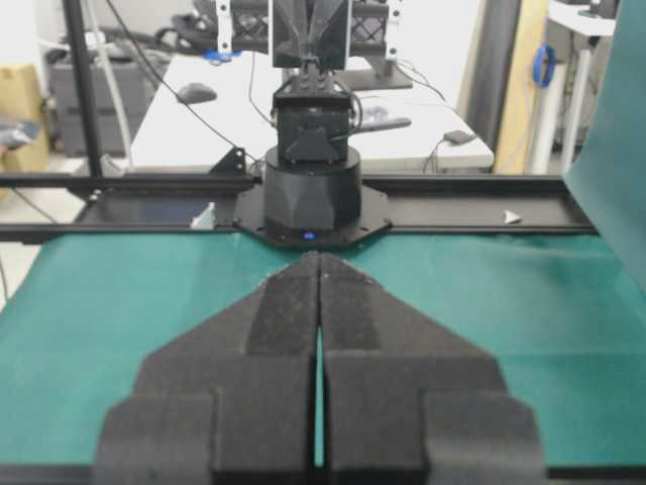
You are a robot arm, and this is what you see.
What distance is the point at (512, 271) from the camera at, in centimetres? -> 74.7
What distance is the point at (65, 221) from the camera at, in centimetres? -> 90.0
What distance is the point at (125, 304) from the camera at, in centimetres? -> 67.4
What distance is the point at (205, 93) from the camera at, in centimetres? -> 132.7
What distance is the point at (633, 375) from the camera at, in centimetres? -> 59.1
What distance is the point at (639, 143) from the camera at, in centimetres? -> 66.4
